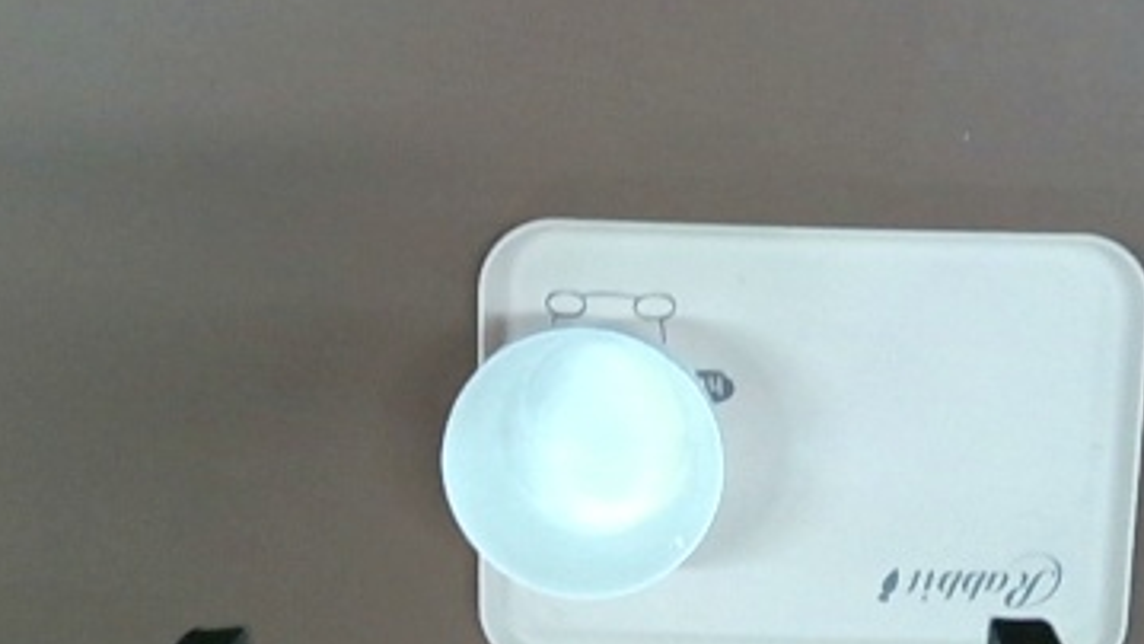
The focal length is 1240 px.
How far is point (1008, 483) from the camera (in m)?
0.579
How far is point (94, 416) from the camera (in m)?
0.582
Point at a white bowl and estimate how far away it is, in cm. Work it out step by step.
Position in the image: (584, 444)
Edge pixels: (444, 463), (721, 463)
Apparent size = 721 - 444 = 277 px
Real size ≈ 11.8 cm
Distance from the camera = focal length × real size / apparent size = 1240 × 11.8 / 277 = 52.8 cm
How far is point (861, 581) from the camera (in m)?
0.586
